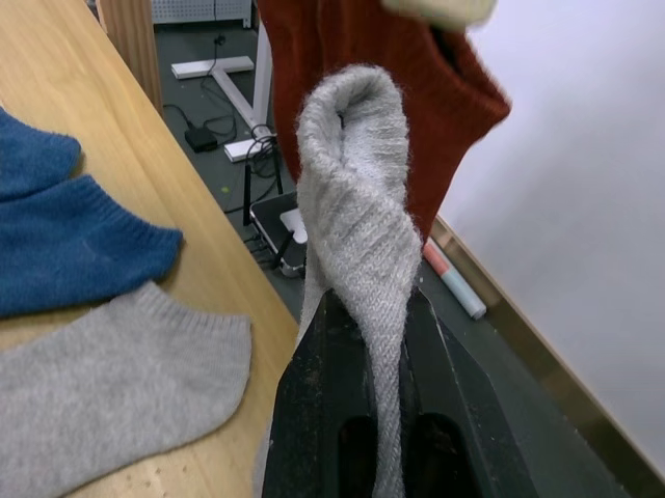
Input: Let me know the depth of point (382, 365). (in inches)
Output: Roughly 2.6 inches.
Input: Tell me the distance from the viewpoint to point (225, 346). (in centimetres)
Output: Roughly 22.3 centimetres.
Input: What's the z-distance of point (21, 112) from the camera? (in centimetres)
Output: Roughly 30.1 centimetres.
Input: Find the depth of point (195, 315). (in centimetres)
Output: Roughly 22.9 centimetres.
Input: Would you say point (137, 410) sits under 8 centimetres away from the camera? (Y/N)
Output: N.
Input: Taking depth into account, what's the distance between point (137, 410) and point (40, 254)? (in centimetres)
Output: Roughly 11.3 centimetres.
